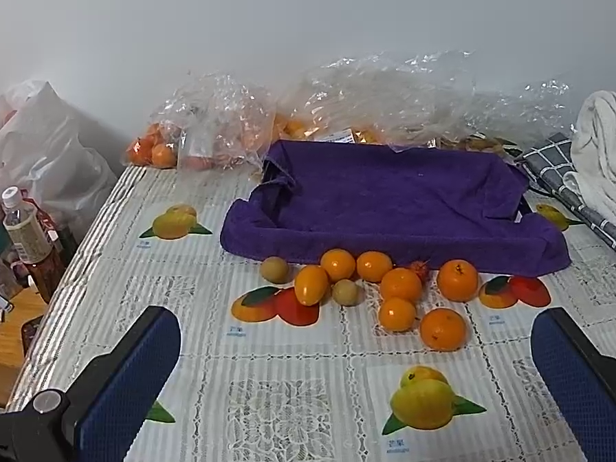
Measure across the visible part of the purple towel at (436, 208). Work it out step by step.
Real span ≈ 34.4 cm
Endpoints: (249, 198), (540, 215)
Span in the image = √((540 - 249)² + (215 - 198)²) = 291 px
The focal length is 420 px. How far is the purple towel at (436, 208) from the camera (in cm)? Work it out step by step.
Distance = focal length × real span / span in the image = 420 × 34.4 / 291 = 49.6 cm
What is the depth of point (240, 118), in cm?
58.1
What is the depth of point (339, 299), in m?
0.388
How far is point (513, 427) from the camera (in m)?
0.284
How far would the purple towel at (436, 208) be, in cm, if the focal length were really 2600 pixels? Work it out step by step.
Distance = focal length × real span / span in the image = 2600 × 34.4 / 291 = 307.4 cm
